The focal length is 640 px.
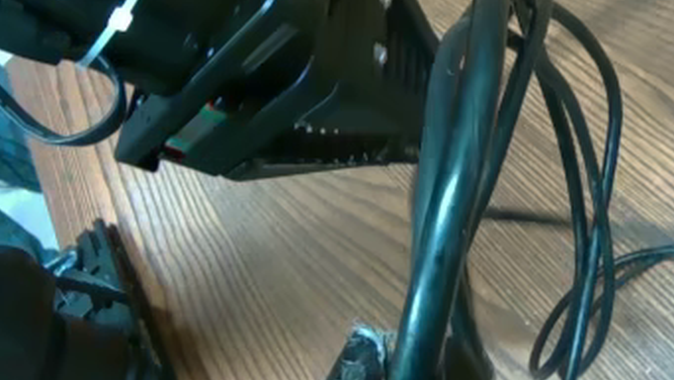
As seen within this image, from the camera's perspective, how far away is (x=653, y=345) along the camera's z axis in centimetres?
31.5

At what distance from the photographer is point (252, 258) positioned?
49.3 cm

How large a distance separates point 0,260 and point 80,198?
265 millimetres

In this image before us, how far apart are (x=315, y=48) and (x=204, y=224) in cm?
39.4

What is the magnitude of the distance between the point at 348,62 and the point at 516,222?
9.72 inches

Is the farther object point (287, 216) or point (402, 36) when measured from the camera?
point (287, 216)

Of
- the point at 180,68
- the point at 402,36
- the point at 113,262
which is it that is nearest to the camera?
the point at 180,68

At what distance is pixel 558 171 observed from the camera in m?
0.38

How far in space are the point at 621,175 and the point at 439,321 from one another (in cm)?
32.3

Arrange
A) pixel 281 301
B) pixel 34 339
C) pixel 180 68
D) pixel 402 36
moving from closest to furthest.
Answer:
pixel 180 68 → pixel 402 36 → pixel 34 339 → pixel 281 301

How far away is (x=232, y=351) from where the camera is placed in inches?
18.36

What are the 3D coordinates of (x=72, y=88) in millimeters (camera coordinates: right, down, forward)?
(-290, -115, 752)

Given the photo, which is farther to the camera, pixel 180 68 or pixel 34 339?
pixel 34 339

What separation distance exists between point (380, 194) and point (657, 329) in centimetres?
20.2

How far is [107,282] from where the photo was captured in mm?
518

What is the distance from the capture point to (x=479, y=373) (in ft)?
0.26

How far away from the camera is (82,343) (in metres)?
0.43

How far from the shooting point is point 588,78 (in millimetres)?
398

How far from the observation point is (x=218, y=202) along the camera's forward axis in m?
0.54

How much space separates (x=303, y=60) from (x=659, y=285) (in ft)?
0.84

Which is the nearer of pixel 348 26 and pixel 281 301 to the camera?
pixel 348 26

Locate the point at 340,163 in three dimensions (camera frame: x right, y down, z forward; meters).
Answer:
(0.002, -0.009, 0.218)

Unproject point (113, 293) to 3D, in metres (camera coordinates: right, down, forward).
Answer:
(-0.159, 0.074, 0.501)
